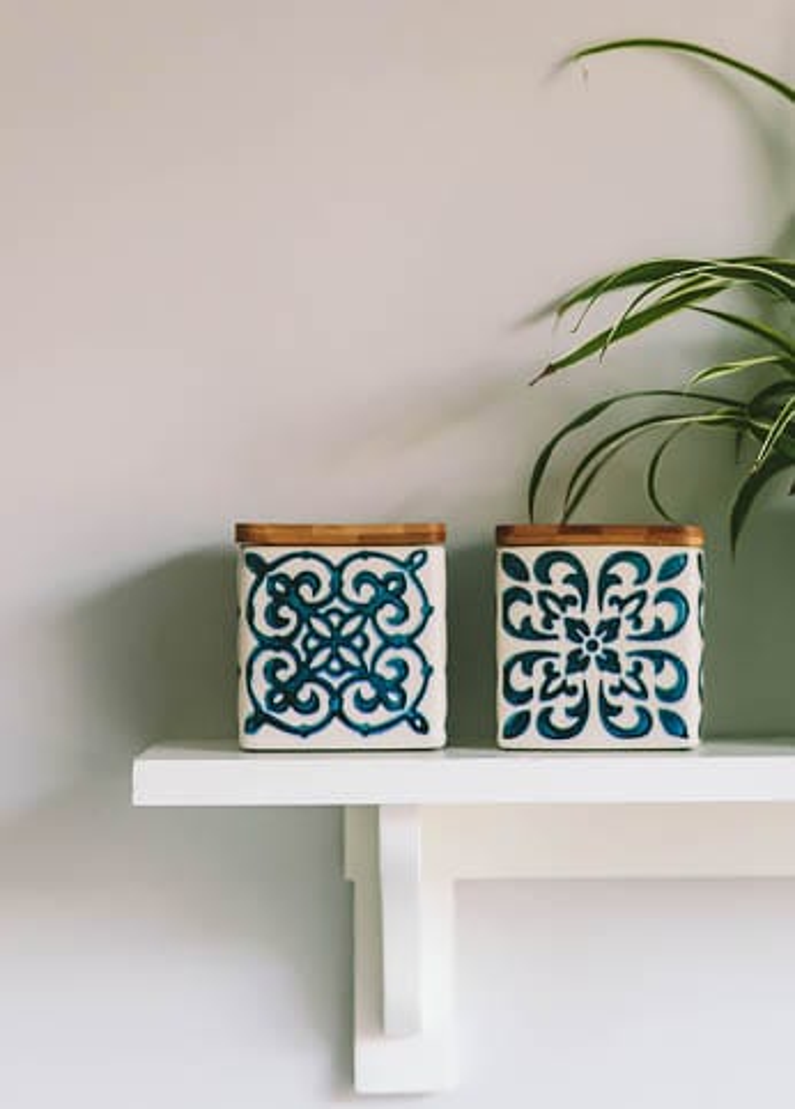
Please tell me the depth of the ceramic canister @ column 341, row 637 as seen from the camera. Give it in m. Return JSON.
=> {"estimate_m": 1.43}
Give the depth of the long green leaf @ column 651, row 274 relative to the camera. Give it in m. Return JSON.
=> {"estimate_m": 1.49}
Can you tell how far the white shelf bracket @ column 398, row 954 is from the camera, in m? Return JSON.
=> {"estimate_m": 1.47}
